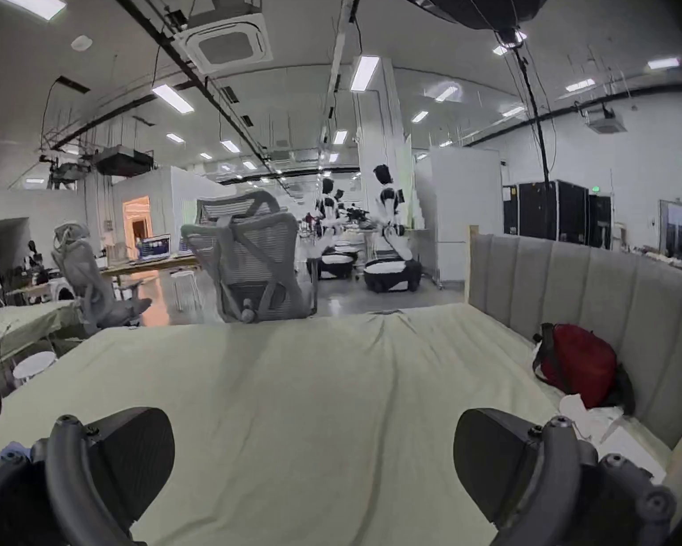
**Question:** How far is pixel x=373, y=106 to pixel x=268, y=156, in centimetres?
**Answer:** 367.0 centimetres

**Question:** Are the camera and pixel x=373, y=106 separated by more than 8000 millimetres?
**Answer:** No

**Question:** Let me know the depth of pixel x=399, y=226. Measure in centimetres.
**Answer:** 306.6 centimetres

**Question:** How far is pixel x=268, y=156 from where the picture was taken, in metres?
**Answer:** 7.254 metres

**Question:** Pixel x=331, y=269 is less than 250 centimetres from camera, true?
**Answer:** No

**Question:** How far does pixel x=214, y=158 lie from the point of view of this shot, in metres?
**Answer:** 6.595 metres

